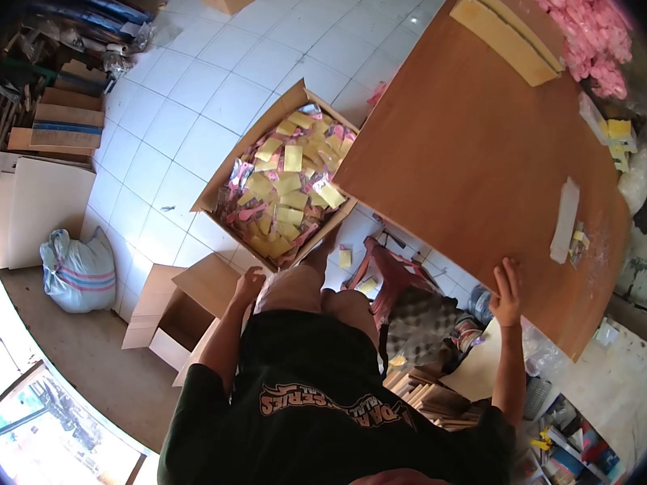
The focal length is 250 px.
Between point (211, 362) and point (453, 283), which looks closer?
point (211, 362)

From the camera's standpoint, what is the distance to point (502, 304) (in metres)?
0.424

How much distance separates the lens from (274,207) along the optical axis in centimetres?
93.3

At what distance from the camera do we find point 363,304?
0.779m

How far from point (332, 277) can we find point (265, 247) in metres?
0.560

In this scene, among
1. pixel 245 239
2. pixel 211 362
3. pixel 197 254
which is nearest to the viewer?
pixel 211 362

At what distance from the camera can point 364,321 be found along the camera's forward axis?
660mm

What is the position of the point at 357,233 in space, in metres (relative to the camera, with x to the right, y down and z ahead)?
(0.178, -0.046, 1.316)

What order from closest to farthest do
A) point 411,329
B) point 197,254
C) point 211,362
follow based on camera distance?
point 211,362 < point 411,329 < point 197,254

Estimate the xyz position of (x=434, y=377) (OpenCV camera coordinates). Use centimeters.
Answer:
(66.4, 79.9, 123.1)

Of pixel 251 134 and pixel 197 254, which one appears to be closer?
pixel 251 134

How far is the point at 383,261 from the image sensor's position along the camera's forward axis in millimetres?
1014

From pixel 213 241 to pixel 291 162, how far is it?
2.589ft

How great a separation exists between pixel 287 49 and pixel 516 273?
1.614m

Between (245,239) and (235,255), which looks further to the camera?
(235,255)

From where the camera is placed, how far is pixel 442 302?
30.29 inches

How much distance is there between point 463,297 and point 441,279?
24.2 cm

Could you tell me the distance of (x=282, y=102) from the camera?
2.575 ft

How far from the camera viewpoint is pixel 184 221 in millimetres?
1334

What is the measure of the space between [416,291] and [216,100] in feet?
4.813

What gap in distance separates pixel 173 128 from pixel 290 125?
981mm

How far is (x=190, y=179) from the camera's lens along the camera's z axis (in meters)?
1.315

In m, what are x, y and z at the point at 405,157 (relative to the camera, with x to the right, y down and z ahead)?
(0.135, -0.141, 0.381)
